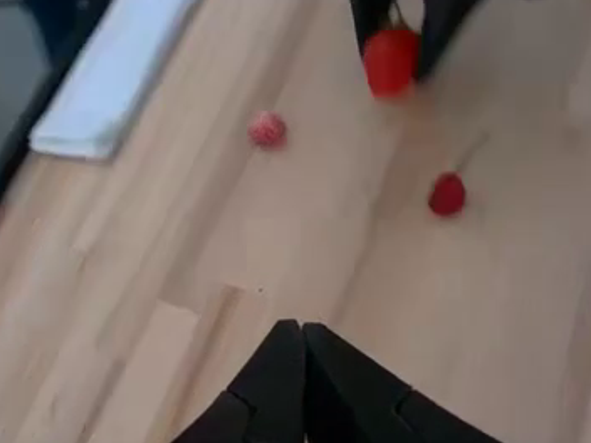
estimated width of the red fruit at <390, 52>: 3.4 centimeters
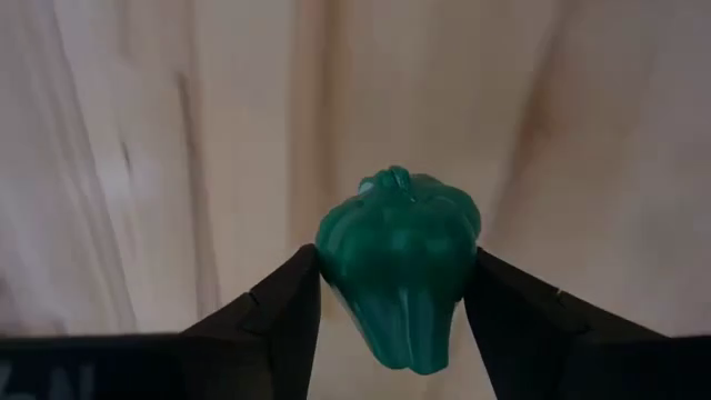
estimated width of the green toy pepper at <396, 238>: 4.0 centimeters
